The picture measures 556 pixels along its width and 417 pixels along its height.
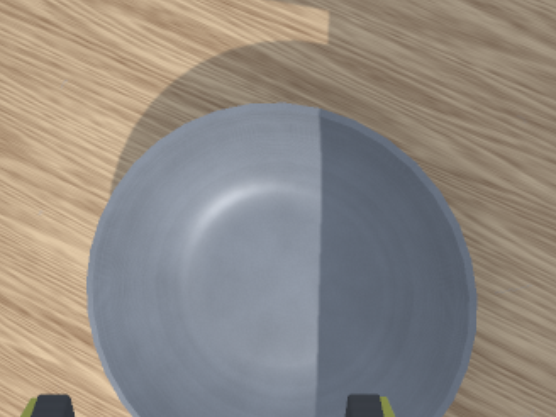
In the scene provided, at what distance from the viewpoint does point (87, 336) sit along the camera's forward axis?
325mm

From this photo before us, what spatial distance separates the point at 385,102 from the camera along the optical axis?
0.286 meters

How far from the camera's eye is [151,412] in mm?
288

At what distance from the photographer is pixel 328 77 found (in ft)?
0.954

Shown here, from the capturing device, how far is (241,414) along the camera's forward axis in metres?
0.297

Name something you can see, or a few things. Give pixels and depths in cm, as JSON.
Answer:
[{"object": "bowl", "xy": [278, 294], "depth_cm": 29.9}]

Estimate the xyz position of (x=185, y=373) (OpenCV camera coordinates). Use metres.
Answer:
(-0.045, 0.080, 0.302)

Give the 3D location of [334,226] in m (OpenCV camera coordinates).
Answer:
(0.026, 0.008, 0.291)

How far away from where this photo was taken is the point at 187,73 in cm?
30.4

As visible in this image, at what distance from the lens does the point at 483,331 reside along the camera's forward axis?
0.285 metres

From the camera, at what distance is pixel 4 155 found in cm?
32.7
